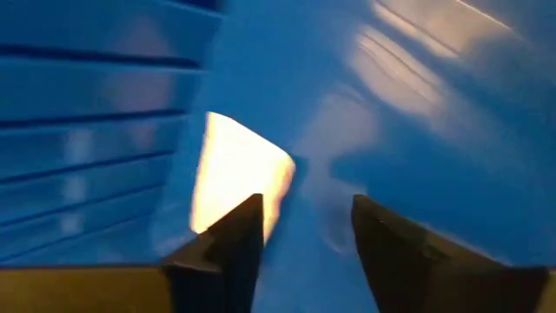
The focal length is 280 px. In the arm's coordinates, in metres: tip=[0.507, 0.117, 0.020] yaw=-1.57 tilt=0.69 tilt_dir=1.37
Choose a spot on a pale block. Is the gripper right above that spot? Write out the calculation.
Pale block: pixel (236, 169)
Spot straight below the gripper: (335, 190)
Gap right in the picture ≈ -0.053 m
Gap up in the picture ≈ 0.002 m
Picture right, in the arm's axes = (cos(yaw), sin(yaw)) = (cos(-1.57), sin(-1.57)) = (0.001, -1.000)
Picture up, in the arm's axes = (-sin(yaw), cos(yaw)) = (1.000, 0.001)
Move = gap right × picture right + gap up × picture up = -0.053 × (0.001, -1.000) + 0.002 × (1.000, 0.001) = (0.002, 0.053) m
New position = tip + move = (0.507, 0.117) + (0.002, 0.053) = (0.509, 0.170) m
Length of the move = √(0.002² + 0.053²) = 0.053 m
Lined up (within 0.02 m)? 0.053 ≥ 0.02, so no
